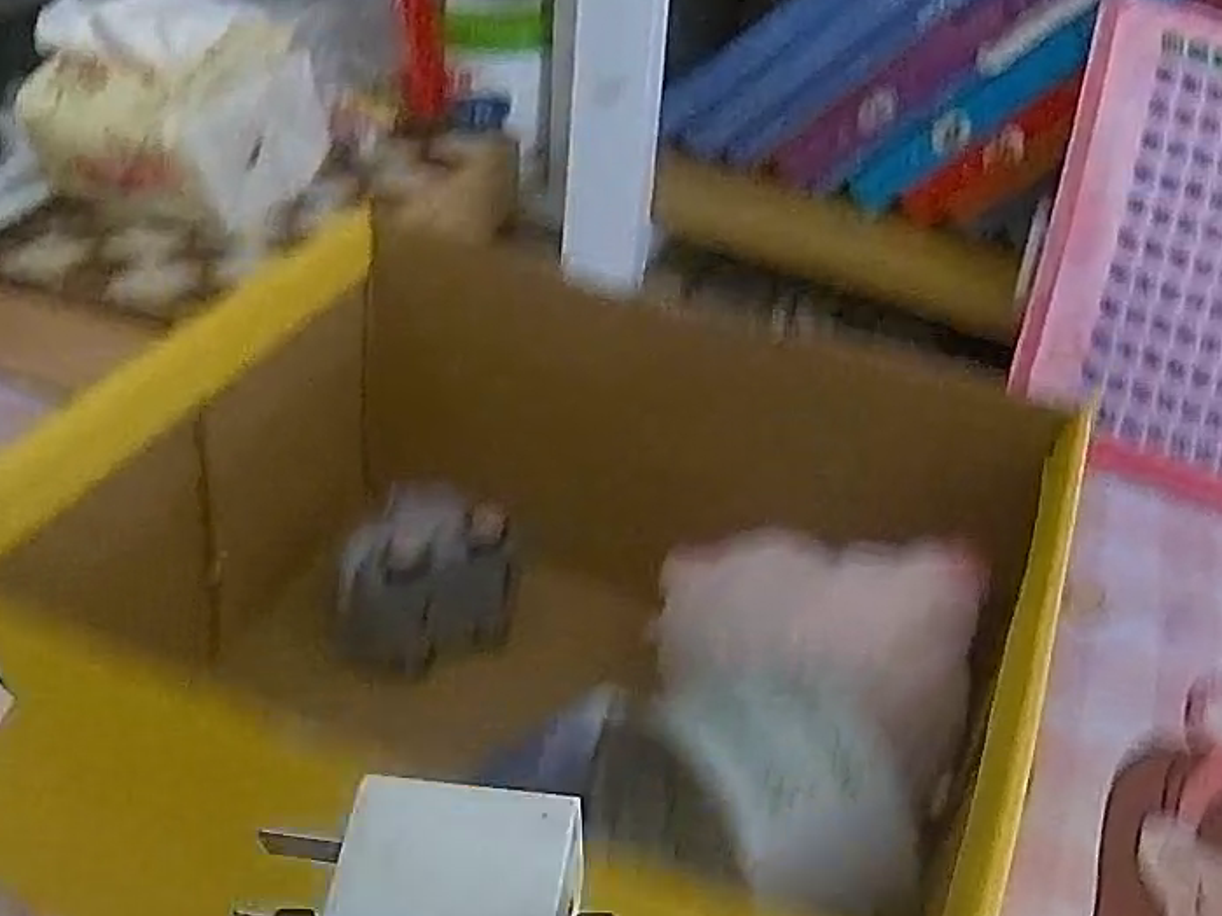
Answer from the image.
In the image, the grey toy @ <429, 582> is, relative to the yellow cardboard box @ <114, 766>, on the right.
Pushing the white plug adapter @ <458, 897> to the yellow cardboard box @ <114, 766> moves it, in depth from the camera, farther
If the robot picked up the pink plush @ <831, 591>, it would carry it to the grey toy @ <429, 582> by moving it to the left in the frame.
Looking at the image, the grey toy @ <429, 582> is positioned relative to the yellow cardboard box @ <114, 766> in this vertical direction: up.
